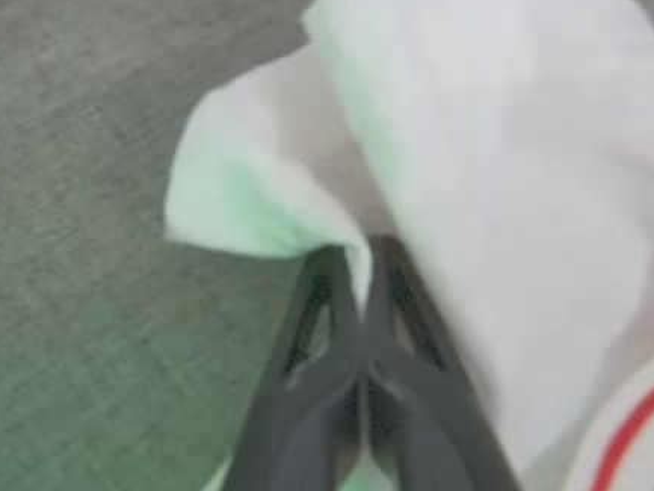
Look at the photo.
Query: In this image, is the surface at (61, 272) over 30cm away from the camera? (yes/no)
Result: No.
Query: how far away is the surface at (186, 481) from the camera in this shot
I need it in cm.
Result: 13
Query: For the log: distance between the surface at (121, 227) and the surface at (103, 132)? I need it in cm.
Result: 2
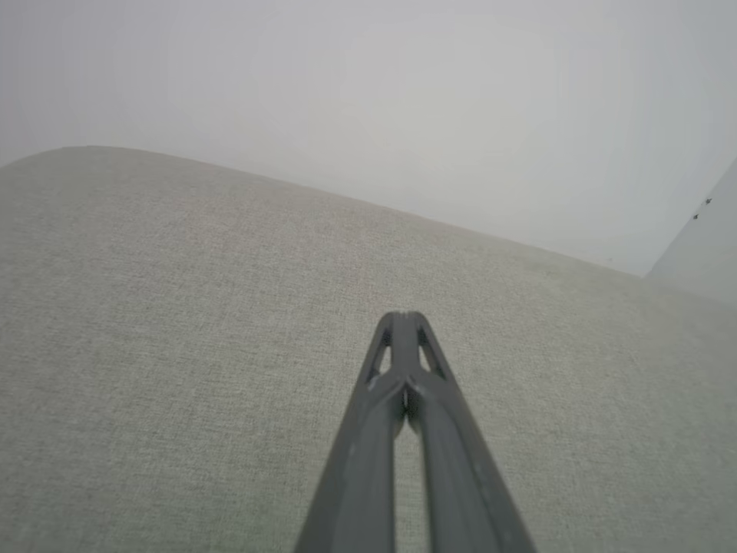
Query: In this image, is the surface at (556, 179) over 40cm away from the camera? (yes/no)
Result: Yes.
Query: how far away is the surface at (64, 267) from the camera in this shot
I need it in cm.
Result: 28
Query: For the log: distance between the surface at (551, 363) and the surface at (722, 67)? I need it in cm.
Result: 67
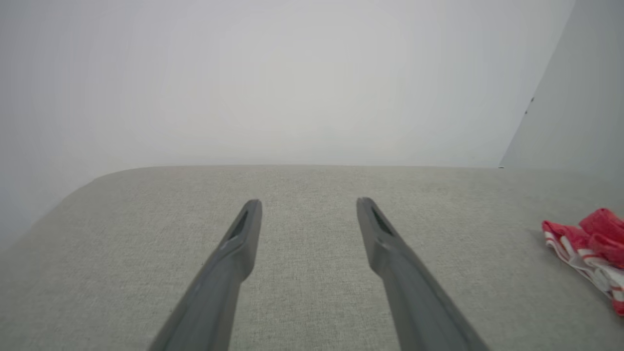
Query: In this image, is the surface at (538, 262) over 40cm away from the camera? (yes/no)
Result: No.
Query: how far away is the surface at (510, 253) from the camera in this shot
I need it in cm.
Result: 27
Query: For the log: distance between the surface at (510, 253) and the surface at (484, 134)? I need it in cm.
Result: 55
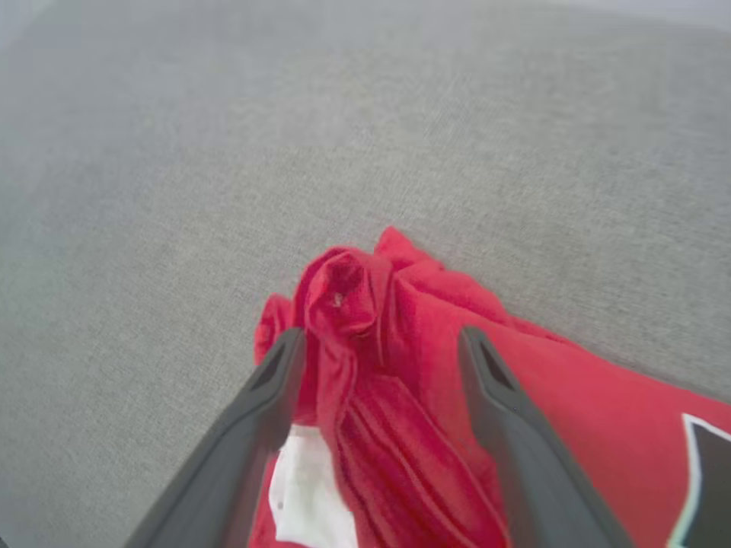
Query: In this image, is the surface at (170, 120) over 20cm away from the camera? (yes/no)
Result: Yes.
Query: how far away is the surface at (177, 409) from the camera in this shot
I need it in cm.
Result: 21
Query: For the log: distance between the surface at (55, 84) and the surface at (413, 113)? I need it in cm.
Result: 38
